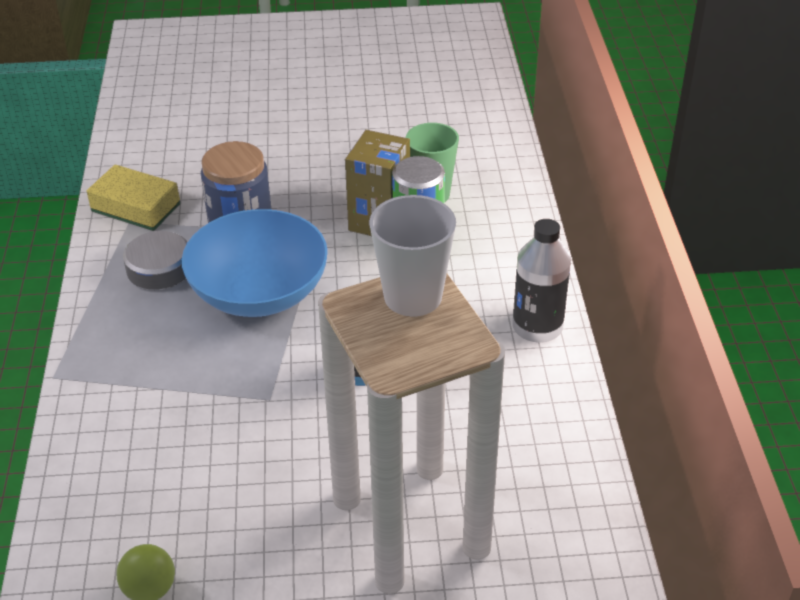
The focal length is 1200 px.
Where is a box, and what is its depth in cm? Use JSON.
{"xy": [371, 175], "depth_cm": 153.0}
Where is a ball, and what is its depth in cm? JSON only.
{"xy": [145, 572], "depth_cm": 115.1}
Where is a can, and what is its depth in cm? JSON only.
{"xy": [155, 260], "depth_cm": 151.4}
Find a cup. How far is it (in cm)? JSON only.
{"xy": [413, 267], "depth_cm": 101.7}
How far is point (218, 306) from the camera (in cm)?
143.7
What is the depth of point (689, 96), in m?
2.277
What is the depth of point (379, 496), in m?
1.088
